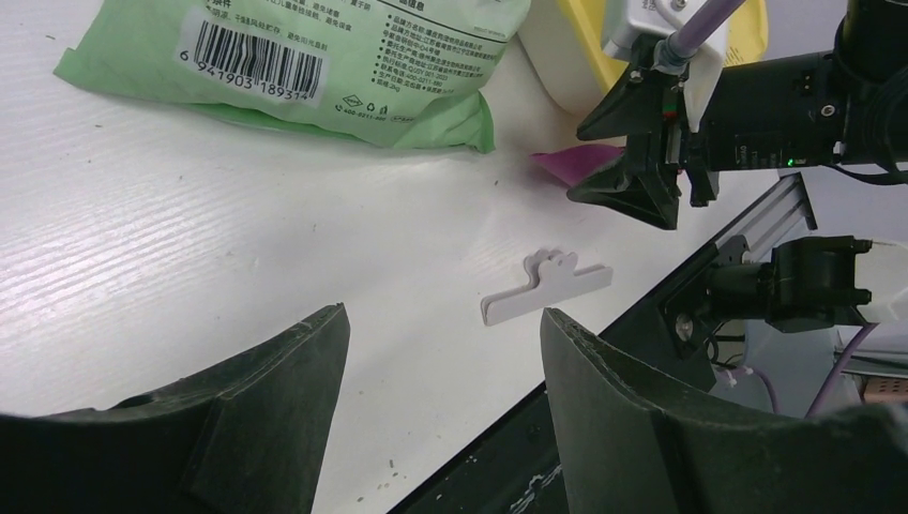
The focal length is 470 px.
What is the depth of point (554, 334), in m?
0.127
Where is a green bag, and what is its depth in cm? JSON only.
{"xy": [367, 70], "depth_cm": 25.8}
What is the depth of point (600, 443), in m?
0.086
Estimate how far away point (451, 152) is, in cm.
36.6
